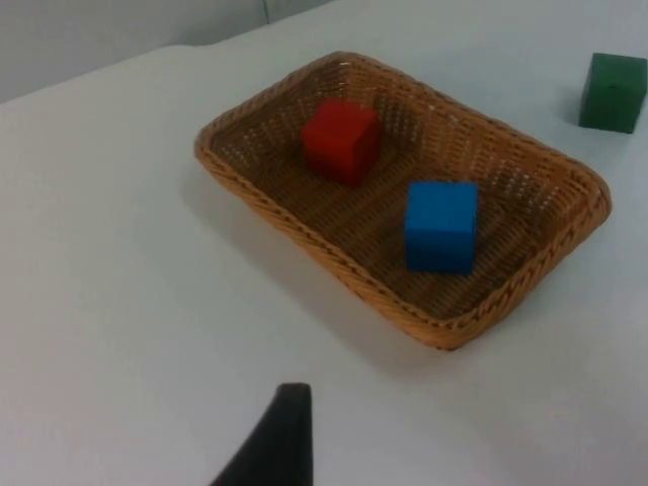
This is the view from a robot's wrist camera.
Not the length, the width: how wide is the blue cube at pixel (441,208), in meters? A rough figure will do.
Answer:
0.05 meters
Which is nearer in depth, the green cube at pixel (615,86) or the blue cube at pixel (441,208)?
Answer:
the blue cube
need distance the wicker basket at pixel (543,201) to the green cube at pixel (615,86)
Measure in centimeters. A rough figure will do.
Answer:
14 centimeters
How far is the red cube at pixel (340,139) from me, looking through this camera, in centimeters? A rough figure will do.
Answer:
52 centimeters
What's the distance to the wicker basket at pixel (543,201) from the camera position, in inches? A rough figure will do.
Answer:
20 inches
